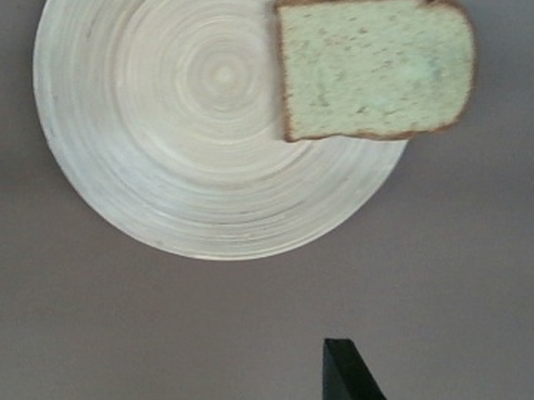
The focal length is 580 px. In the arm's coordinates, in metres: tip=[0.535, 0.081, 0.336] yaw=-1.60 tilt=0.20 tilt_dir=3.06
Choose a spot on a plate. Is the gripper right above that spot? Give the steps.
Plate: pixel (159, 69)
Going straight down, the gripper lands at: (183, 95)
Offset right in the image ≈ -0.019 m
Offset up in the image ≈ 0.022 m
Image right, in the arm's axes = (cos(yaw), sin(yaw)) = (cos(-1.60), sin(-1.60)) = (-0.029, -1.000)
Image up, in the arm's axes = (-sin(yaw), cos(yaw)) = (1.000, -0.029)
Move = offset right · image right + offset up · image up = -0.019 · (-0.029, -1.000) + 0.022 · (1.000, -0.029) = (0.023, 0.018) m
New position = tip + move = (0.535, 0.081) + (0.023, 0.018) = (0.558, 0.099) m
Distance to move = √(0.023² + 0.018²) = 0.029 m
Lined up (within 0.02 m)? 0.029 ≥ 0.02, so no
